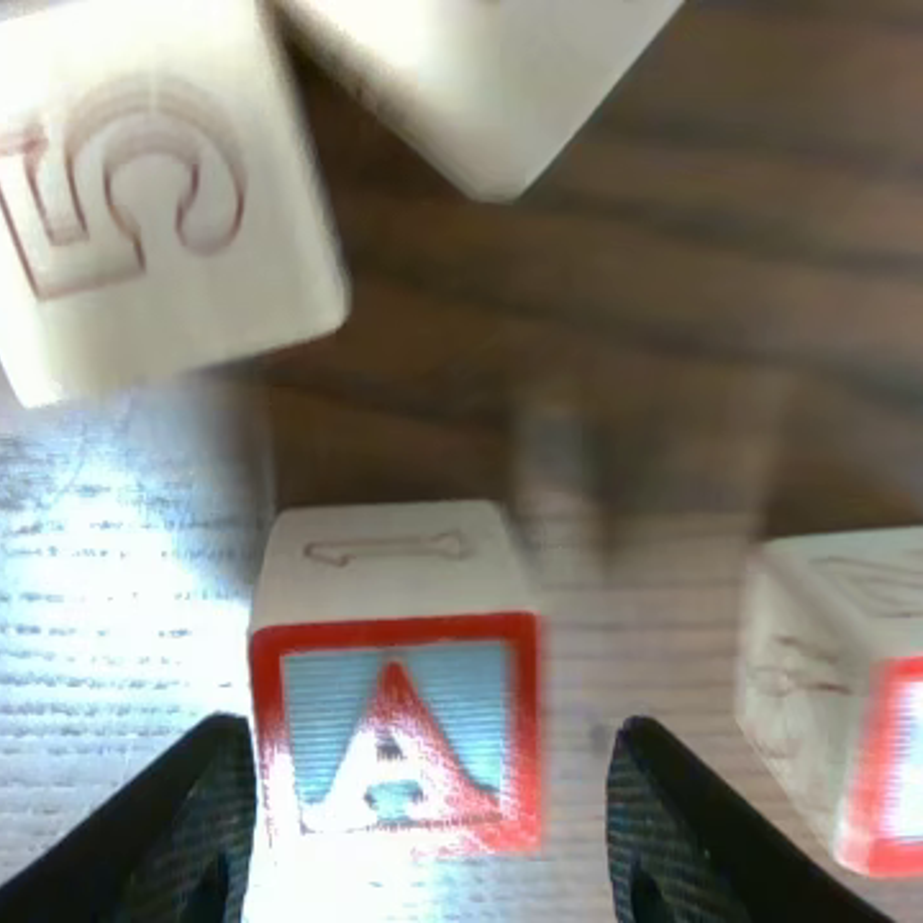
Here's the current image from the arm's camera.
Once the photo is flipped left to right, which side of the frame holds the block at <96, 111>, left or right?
right

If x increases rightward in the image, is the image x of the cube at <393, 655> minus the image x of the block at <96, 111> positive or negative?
positive

